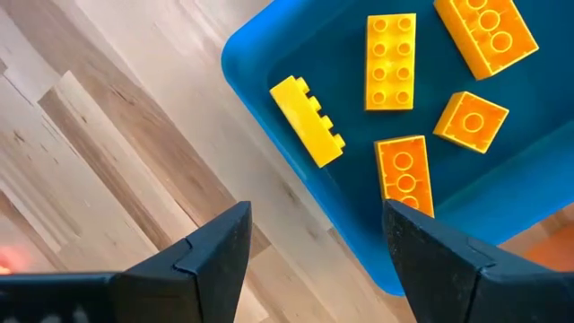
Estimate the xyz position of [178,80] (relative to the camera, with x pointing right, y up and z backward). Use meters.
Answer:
(-0.094, 0.068, -0.240)

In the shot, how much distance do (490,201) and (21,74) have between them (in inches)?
15.65

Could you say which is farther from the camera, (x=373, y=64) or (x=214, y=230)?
(x=373, y=64)

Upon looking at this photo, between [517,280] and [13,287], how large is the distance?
7.5 cm

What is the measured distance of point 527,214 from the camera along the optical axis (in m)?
0.17

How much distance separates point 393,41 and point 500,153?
0.387 ft

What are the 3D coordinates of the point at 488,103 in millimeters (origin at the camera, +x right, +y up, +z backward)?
(131, 39, -192)

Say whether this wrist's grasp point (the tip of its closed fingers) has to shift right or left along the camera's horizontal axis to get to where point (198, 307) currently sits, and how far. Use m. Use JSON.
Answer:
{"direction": "left", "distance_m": 0.030}

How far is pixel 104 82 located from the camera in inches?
9.73

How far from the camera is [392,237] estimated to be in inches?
3.77

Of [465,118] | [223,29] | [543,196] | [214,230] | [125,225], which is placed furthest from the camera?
[125,225]

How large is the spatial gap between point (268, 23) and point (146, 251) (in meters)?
0.22

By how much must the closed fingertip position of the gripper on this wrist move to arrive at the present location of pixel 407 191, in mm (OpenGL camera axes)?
(72, -2, -98)

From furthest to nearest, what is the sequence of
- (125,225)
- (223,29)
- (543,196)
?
(125,225), (223,29), (543,196)

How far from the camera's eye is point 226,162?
0.24 m

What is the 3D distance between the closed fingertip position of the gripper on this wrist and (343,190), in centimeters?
13.0

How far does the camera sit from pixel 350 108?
0.23m

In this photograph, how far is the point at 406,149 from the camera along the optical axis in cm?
20.6

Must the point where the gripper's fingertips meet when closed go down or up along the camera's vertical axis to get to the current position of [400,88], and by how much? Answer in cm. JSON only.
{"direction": "up", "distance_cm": 7.0}

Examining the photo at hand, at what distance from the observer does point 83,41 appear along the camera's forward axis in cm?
24.5

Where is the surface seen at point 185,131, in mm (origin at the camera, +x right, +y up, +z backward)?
(-90, 26, -244)

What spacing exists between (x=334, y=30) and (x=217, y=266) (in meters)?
0.20

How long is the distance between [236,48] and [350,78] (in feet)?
0.31

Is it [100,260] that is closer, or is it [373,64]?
[373,64]

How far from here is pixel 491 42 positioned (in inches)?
7.45

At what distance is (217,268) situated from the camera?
0.230ft
